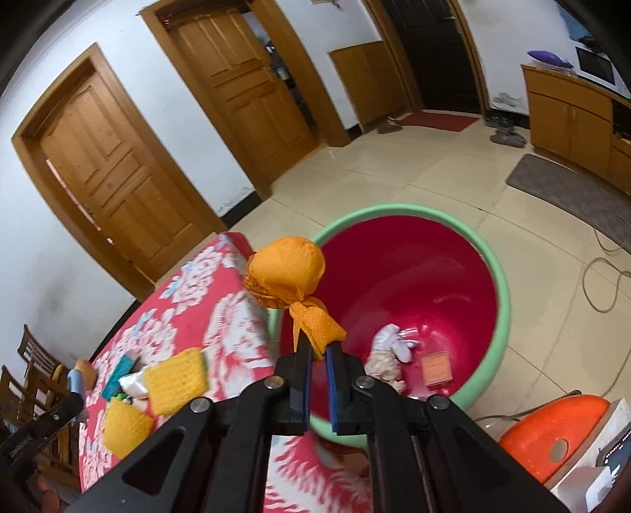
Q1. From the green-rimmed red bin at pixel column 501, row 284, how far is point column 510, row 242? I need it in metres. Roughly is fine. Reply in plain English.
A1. The estimated distance from point column 510, row 242 to the green-rimmed red bin at pixel column 501, row 284 is 0.83 metres.

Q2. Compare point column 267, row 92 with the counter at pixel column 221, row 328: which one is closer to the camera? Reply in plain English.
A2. Between point column 267, row 92 and the counter at pixel column 221, row 328, the one that comes first in depth is the counter at pixel column 221, row 328.

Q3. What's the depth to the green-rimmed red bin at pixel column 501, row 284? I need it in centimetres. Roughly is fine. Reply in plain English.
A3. Seen from the camera, the green-rimmed red bin at pixel column 501, row 284 lies at a depth of 15 centimetres.

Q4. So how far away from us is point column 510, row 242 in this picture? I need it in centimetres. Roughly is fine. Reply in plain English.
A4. Point column 510, row 242 lies at roughly 71 centimetres from the camera.

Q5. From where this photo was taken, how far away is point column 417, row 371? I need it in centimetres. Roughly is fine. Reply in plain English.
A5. The camera is separated from point column 417, row 371 by 35 centimetres.

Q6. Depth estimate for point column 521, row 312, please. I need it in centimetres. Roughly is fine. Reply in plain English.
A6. Point column 521, row 312 appears at a camera distance of 55 centimetres.

